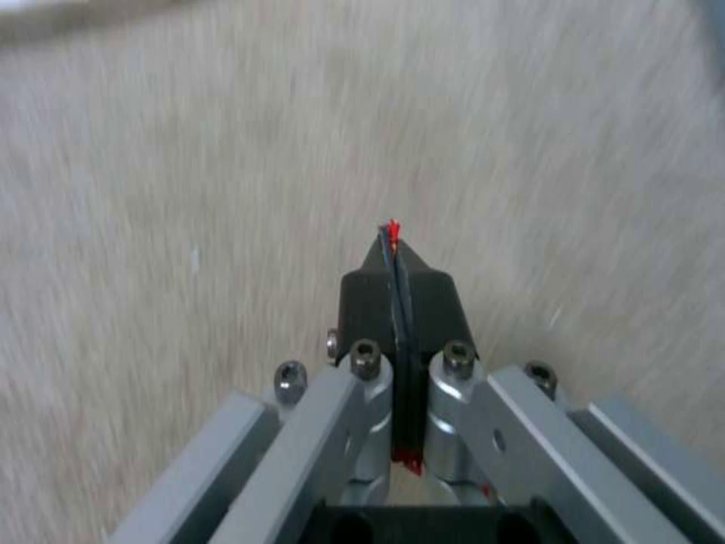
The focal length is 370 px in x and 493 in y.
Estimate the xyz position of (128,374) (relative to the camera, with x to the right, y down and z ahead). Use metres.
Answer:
(-0.101, 0.033, 0.157)

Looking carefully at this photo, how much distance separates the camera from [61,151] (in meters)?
0.188

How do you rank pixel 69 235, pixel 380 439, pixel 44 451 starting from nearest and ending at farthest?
1. pixel 380 439
2. pixel 44 451
3. pixel 69 235

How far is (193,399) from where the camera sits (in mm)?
156

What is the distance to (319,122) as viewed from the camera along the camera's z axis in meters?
0.201

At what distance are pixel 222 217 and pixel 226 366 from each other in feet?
0.186

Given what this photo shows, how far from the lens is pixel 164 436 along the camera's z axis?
0.151 m

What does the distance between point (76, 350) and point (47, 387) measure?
0.048 ft

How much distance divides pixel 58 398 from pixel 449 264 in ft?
0.583

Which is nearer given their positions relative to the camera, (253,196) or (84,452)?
(84,452)

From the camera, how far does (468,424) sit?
0.087 m

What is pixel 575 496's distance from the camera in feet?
0.193

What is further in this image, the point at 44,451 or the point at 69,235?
the point at 69,235

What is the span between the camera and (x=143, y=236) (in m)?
0.178

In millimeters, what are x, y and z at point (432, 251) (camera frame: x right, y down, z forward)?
(35, -8, 181)

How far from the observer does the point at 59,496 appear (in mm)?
143

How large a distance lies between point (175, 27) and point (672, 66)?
1.076ft

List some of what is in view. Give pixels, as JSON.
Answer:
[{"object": "thin red scrap", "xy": [392, 227]}]
